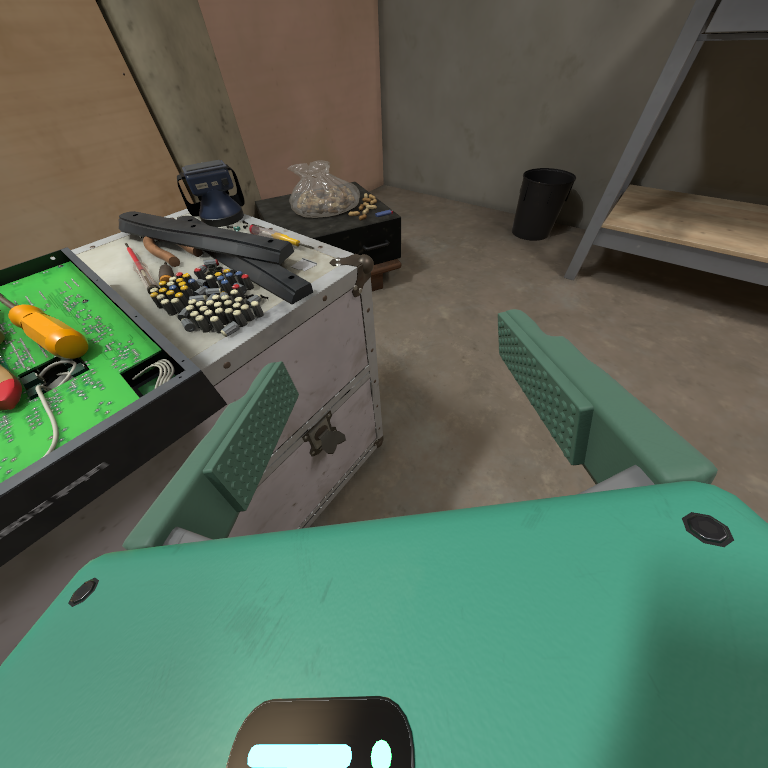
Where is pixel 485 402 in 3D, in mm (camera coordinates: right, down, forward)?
(319, 58, 922)

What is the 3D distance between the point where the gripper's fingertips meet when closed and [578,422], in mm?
87

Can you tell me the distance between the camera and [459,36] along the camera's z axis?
146.2cm

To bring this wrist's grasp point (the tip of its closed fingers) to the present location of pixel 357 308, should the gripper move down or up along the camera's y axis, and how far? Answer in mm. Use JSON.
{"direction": "up", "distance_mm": 103}

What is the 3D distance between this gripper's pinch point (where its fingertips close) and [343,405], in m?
0.421

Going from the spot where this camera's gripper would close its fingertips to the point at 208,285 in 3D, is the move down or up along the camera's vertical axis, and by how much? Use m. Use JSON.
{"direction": "up", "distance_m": 0.117}

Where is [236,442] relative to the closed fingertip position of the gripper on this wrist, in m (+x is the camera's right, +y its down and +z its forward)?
(-0.054, 0.034, -0.042)

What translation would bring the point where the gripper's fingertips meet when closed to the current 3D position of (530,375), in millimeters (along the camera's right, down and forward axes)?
(50, 10, -41)

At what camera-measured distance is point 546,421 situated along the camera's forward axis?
3.78 inches

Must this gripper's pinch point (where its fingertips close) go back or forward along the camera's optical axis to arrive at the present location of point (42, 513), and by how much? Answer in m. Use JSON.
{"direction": "forward", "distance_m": 0.038}

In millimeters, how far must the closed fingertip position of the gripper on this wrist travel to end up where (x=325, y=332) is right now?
292

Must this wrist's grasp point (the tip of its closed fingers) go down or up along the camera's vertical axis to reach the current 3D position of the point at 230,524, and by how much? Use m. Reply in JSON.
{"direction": "down", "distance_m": 0.060}

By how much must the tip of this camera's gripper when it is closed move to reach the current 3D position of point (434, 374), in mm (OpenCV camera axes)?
(170, -20, 858)

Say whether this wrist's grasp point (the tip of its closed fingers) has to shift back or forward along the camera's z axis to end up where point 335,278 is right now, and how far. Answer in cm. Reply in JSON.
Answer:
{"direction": "forward", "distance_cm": 24.5}

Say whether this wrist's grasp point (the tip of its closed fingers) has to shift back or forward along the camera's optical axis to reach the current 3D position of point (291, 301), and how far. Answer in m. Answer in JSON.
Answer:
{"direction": "forward", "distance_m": 0.208}

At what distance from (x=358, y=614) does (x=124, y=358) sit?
12.12 inches

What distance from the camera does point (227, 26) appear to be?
45.44 inches

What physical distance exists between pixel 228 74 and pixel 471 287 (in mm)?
1350

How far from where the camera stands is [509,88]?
146.9 centimetres

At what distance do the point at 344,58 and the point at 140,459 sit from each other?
224.5 centimetres
